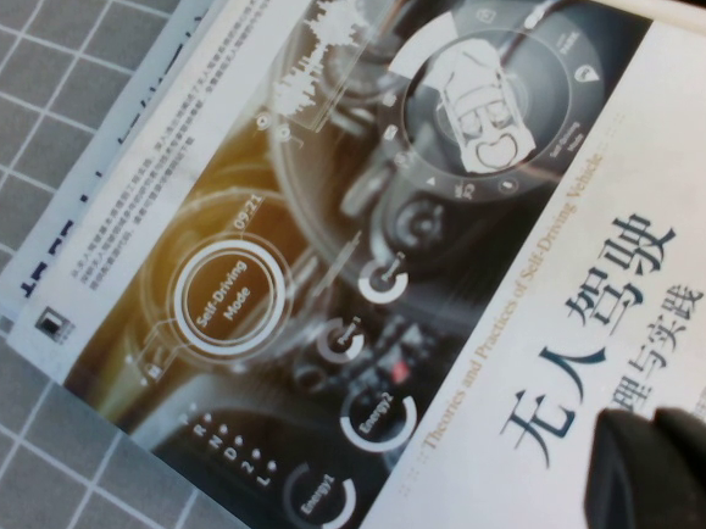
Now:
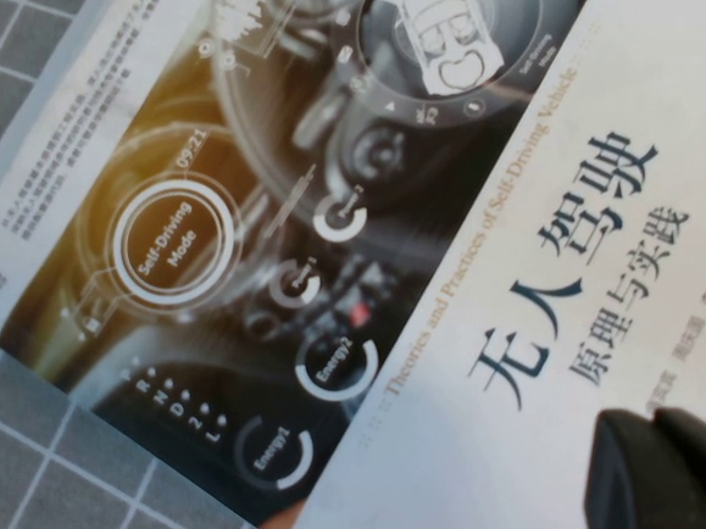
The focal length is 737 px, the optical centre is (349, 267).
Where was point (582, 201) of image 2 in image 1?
[606, 276]
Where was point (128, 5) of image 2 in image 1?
[194, 78]
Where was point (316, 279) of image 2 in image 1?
[360, 337]
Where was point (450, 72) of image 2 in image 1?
[486, 152]
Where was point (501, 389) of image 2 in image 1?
[531, 447]
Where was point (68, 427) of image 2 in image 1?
[111, 459]
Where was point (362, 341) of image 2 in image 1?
[402, 397]
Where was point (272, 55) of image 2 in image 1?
[324, 130]
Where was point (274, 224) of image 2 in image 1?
[322, 285]
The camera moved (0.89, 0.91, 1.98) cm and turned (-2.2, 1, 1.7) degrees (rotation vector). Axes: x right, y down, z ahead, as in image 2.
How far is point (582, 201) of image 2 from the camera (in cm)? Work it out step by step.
In image 1: (606, 276)
Lens distortion: small
Without the rotation = (606, 276) rotated by (2.2, -1, -1.7) degrees = (592, 240)
Shift in y = 240 - 201 = 39 px
Pixels from centre = 240 - 267 = -27 px
Depth = (focal length * move down - pixels from centre * move ahead) / shift = (737 * 0.91 - (-27) * 1.98) / 39 = (670.67 - (-53.46)) / 39 = 724.13 / 39 = 18.6 cm
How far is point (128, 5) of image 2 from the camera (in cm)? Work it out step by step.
In image 1: (194, 78)
Lens distortion: small
Without the rotation = (194, 78) rotated by (2.2, -1, -1.7) degrees = (173, 52)
Shift in y = 52 - 5 = 47 px
Pixels from centre = 52 - 267 = -215 px
Depth = (focal length * move down - pixels from centre * move ahead) / shift = (737 * 0.91 - (-215) * 1.98) / 47 = (670.67 - (-425.7)) / 47 = 1096.37 / 47 = 23.3 cm
